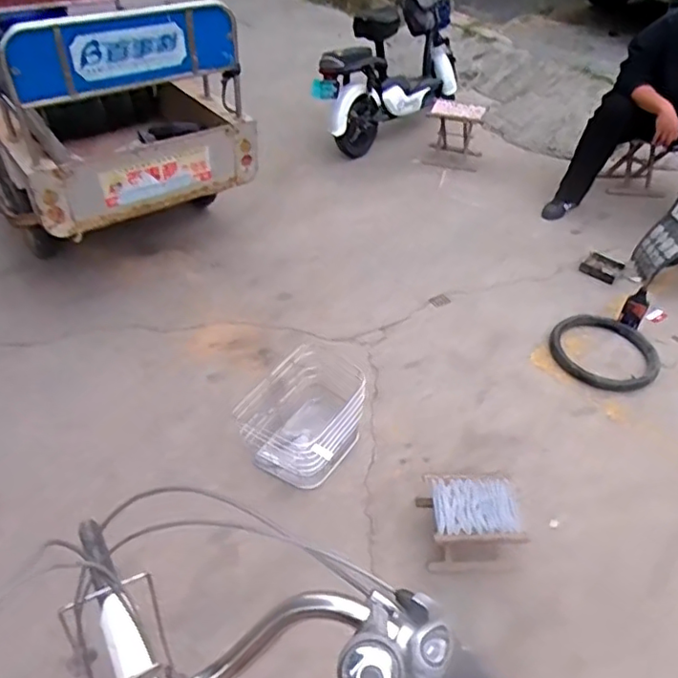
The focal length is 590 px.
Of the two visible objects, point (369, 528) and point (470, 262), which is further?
point (470, 262)

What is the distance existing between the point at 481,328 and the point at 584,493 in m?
0.76

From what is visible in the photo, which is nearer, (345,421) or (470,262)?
(345,421)

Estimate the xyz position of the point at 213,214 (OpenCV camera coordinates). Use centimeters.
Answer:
(-56.7, -56.2, 268.0)

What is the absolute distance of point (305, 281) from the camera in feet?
7.47

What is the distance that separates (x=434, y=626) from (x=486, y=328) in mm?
1871

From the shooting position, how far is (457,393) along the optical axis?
1.98 m

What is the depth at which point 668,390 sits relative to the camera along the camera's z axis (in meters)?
1.98

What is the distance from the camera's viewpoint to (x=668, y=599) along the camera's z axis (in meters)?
1.50

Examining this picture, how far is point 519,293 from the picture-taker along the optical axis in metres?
2.39

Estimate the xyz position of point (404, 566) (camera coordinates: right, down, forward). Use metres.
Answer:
(0.173, 0.604, 1.574)

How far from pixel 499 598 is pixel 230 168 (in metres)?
1.72

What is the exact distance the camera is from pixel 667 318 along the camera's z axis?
7.519 feet

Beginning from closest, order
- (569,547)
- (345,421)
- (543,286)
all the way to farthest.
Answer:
(569,547)
(345,421)
(543,286)

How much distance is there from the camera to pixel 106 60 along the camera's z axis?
6.157 feet

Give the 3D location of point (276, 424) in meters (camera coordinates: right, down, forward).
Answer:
(-0.195, 0.267, 1.855)

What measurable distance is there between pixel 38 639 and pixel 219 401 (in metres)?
0.82

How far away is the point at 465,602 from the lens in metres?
1.43

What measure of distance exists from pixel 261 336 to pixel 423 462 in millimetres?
755

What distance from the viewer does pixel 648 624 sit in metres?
1.44

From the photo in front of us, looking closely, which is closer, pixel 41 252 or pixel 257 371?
pixel 257 371

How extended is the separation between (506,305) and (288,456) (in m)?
1.10

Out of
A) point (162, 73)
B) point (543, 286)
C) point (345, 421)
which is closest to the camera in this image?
point (345, 421)
